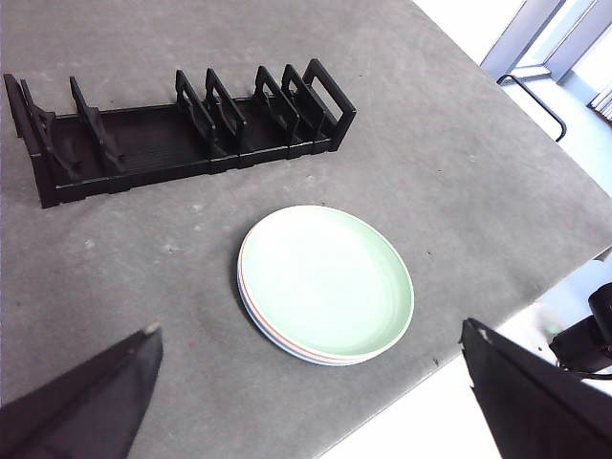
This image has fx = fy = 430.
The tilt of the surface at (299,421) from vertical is 90 deg.
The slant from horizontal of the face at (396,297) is 20 deg.
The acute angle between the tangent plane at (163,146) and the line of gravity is 89 deg.
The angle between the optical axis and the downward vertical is 41 deg.
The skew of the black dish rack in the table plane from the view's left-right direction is 33 deg.
